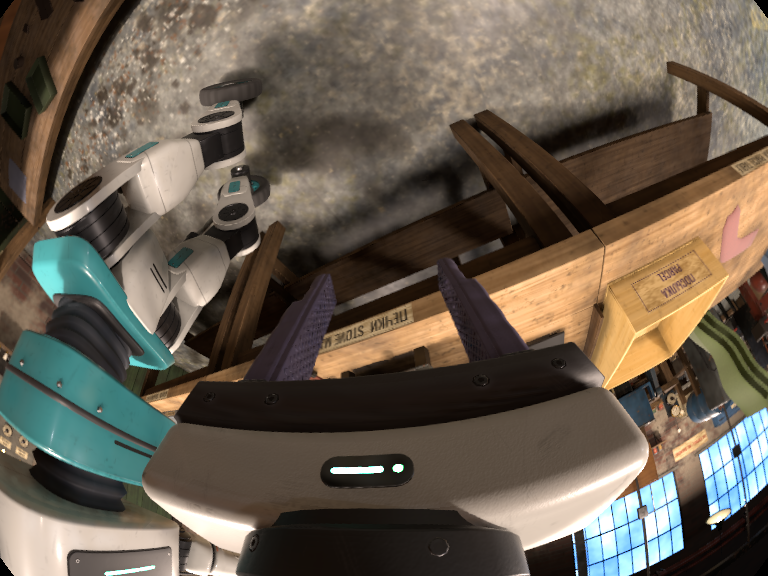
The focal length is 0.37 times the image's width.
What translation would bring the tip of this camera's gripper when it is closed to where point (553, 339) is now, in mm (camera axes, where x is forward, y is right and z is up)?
(289, 343, -110)

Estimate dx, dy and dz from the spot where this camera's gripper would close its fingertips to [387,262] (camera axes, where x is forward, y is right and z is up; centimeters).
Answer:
(84.2, 1.2, 9.0)

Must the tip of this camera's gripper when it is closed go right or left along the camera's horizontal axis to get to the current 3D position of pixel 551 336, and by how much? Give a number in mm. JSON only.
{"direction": "right", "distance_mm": 335}

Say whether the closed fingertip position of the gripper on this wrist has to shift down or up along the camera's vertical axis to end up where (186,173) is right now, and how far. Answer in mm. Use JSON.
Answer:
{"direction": "up", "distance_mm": 204}

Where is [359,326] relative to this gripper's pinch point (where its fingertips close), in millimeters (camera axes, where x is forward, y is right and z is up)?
(289, -44, -73)

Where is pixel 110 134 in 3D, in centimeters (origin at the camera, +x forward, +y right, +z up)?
(69.1, -121.3, 68.1)

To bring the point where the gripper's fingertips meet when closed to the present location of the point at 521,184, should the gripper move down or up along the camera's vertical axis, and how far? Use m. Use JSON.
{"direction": "up", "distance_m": 0.221}

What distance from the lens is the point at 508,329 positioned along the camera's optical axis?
0.347 ft

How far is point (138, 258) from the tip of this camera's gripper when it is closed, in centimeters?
41.8

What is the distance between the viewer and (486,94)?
2.627 ft

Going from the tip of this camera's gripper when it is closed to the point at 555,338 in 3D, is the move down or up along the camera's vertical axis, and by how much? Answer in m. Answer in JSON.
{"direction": "down", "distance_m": 0.108}

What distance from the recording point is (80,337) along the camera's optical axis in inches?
8.29

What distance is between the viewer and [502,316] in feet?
0.380

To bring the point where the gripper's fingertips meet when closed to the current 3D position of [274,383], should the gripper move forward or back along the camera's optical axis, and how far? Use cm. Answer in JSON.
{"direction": "back", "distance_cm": 12.9}

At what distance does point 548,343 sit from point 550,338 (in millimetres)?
21

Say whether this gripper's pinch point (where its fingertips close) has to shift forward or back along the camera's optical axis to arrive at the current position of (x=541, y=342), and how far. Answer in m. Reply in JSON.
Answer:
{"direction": "forward", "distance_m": 0.292}

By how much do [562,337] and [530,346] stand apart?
0.075 m

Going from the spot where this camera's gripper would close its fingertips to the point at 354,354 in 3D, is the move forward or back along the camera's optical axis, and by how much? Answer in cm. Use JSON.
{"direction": "forward", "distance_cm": 29.8}

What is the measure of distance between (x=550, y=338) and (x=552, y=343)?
0.095ft

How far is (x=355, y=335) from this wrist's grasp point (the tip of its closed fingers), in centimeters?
29.9
